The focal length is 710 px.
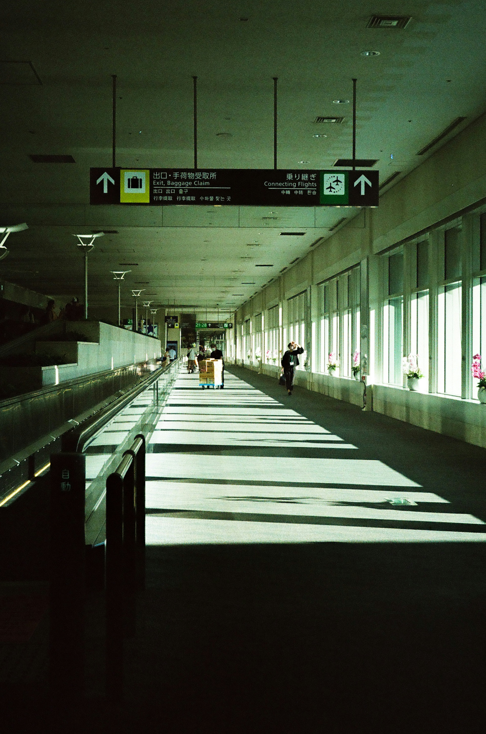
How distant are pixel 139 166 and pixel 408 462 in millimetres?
8356

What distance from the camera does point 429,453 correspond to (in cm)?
1027

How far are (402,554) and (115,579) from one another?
9.41 ft

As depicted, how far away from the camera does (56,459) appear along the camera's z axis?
2.68m

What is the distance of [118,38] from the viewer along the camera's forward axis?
8078 millimetres

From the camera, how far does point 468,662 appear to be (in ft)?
10.6

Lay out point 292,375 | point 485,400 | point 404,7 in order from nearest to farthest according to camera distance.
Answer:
point 404,7, point 485,400, point 292,375

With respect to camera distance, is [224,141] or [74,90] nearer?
[74,90]

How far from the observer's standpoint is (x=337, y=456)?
395 inches

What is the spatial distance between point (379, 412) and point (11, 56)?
38.8 ft

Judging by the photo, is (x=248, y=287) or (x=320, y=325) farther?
(x=248, y=287)

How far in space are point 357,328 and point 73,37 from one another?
47.1 ft

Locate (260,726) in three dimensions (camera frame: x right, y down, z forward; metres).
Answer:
(0.06, 1.35, 2.67)

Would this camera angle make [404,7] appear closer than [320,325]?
Yes

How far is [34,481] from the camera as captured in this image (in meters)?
8.23

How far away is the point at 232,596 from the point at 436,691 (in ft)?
4.81

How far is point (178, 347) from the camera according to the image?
76062 millimetres

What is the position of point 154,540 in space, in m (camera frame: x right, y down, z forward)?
(-0.67, 1.31, 5.40)

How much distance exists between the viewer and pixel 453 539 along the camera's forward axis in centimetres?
550

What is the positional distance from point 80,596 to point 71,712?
1.47 feet

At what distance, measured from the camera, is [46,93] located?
9.90 metres

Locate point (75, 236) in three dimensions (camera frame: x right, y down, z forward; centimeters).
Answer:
(-542, -421, 2300)

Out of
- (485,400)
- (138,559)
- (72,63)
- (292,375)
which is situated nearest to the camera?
(138,559)
